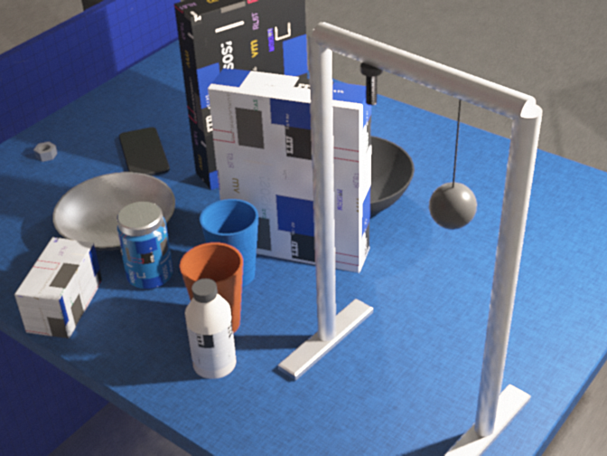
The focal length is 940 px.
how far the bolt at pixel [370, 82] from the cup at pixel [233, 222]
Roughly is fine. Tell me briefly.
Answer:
Roughly 0.5 m in a straight line.
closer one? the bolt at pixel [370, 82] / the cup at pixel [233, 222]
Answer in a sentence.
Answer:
The bolt sits closer.
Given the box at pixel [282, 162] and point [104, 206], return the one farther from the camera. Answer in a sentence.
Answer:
I'd go with point [104, 206].
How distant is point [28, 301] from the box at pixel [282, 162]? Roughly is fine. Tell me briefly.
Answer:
Around 0.4 m, point to point.
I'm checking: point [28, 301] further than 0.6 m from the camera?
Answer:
yes
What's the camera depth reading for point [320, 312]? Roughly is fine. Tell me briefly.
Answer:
Looks like 1.2 m.
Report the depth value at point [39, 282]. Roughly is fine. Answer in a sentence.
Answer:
Point [39, 282] sits about 1.3 m away.
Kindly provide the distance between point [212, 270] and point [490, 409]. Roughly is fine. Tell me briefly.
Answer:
About 0.4 m apart.
